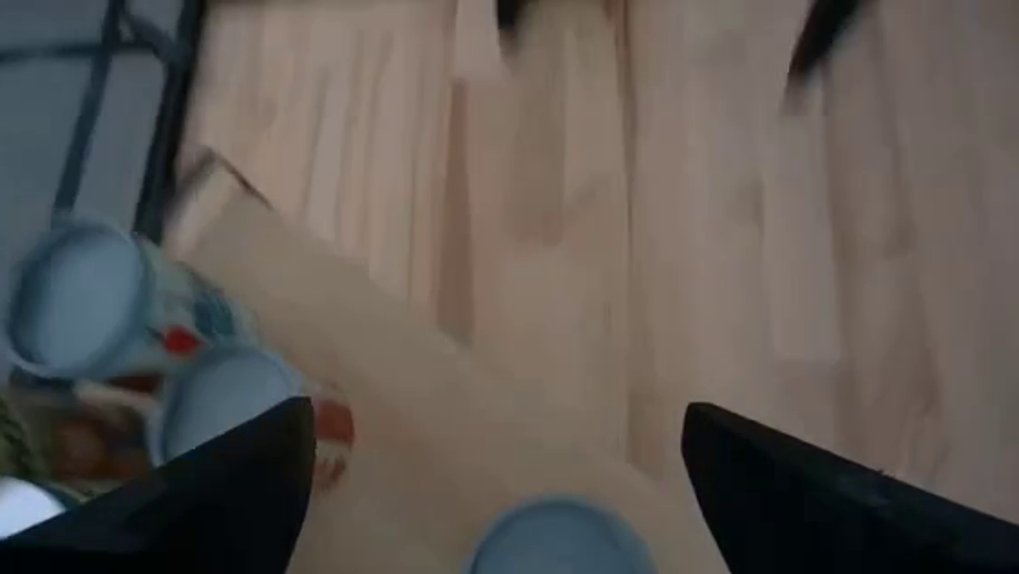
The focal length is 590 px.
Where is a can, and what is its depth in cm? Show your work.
Position in the image: (116, 314)
Endpoints: (128, 373), (134, 235)
Apparent size = √((134 − 128)² + (373 − 235)²) = 138 px
True size ≈ 5.2 cm
Depth = focal length × true size ÷ apparent size = 590 × 5.2 ÷ 138 = 22.2 cm
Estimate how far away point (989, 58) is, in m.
0.41
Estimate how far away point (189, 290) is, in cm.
24.1
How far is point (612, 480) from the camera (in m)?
0.24
